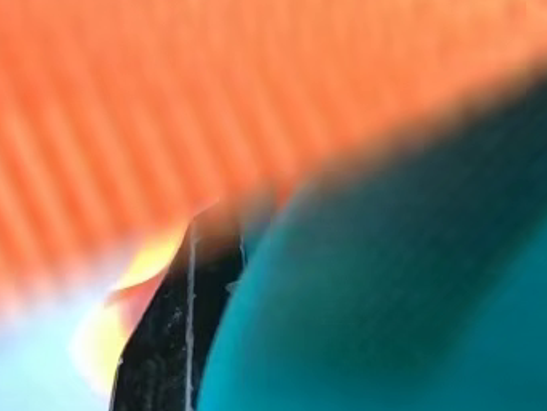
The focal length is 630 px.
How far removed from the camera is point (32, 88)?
0.207 ft

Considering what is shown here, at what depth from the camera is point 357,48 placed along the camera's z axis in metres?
0.061

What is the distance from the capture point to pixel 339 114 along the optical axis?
62 mm

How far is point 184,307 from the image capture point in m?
0.063

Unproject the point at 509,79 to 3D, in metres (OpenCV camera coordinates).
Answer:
(0.020, -0.011, 0.054)

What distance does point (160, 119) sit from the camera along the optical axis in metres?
0.064

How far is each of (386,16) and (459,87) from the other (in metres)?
0.010

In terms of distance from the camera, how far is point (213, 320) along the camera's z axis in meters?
0.063

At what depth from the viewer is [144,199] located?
2.57 inches

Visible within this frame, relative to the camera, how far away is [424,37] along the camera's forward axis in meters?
0.057

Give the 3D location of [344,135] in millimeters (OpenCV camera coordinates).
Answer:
(7, -7, 63)

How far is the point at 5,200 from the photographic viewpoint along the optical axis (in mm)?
65

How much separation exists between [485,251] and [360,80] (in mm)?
19

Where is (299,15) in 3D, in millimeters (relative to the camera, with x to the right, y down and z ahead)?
(3, -19, 63)
